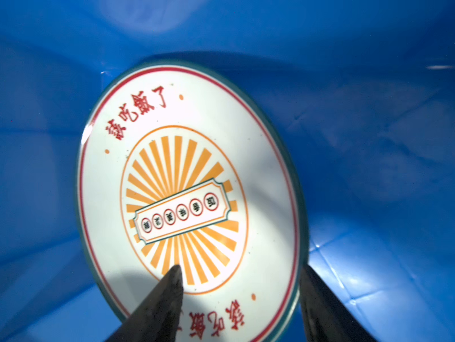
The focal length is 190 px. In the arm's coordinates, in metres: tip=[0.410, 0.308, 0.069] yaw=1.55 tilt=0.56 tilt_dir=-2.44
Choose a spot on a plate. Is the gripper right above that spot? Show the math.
Plate: at (190, 196)
Going straight down, the gripper lands at: (255, 252)
Offset right in the image ≈ -0.052 m
Offset up in the image ≈ 0.028 m
Image right, in the arm's axes = (cos(yaw), sin(yaw)) = (cos(1.55), sin(1.55)) = (0.021, 1.000)
Image up, in the arm's axes = (-sin(yaw), cos(yaw)) = (-1.000, 0.021)
Move = offset right * image right + offset up * image up = -0.052 * (0.021, 1.000) + 0.028 * (-1.000, 0.021) = (-0.029, -0.051) m
Goal = tip + move = (0.410, 0.308) + (-0.029, -0.051) = (0.381, 0.257) m
Length of the move = sqrt((-0.029)^2 + (-0.051)^2) = 0.059 m
Lined up (within 0.02 m)? 0.059 >= 0.02, so no
